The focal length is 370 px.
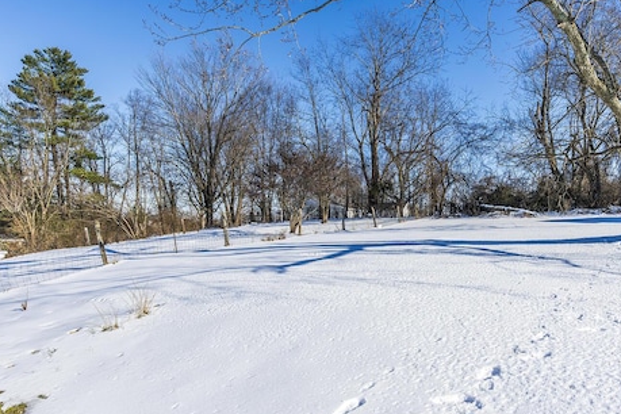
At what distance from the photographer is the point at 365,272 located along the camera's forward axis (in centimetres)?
491

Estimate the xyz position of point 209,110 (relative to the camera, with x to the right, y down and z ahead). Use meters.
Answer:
(-6.36, -6.20, 25.12)

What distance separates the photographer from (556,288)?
11.2 feet

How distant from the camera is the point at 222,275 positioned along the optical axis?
5.89m

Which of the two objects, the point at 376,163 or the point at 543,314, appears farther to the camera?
the point at 376,163

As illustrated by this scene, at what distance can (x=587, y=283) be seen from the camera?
3.48 metres

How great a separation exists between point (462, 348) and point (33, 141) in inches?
1050

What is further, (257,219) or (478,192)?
(257,219)

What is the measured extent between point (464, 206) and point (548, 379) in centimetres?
2075

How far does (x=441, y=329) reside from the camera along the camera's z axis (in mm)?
2835

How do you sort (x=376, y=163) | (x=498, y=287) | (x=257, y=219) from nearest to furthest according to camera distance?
(x=498, y=287) → (x=376, y=163) → (x=257, y=219)

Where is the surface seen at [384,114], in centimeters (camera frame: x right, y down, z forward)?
(462, -563, 2239)

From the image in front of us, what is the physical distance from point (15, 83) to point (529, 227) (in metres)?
28.9

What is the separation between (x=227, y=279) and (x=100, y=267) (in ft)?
16.6

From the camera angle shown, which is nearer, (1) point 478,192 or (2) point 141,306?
(2) point 141,306

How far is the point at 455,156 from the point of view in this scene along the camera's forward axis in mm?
21724

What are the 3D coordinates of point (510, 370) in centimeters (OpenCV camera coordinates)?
(123, 100, 213)

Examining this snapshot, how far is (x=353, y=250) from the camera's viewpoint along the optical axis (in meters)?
6.86

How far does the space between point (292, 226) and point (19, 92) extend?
20.0 meters

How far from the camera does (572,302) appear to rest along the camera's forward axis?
303 centimetres

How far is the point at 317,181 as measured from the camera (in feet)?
47.6

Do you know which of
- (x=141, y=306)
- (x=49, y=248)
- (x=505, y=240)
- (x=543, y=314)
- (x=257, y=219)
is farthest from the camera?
(x=257, y=219)

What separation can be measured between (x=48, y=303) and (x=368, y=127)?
19524 mm
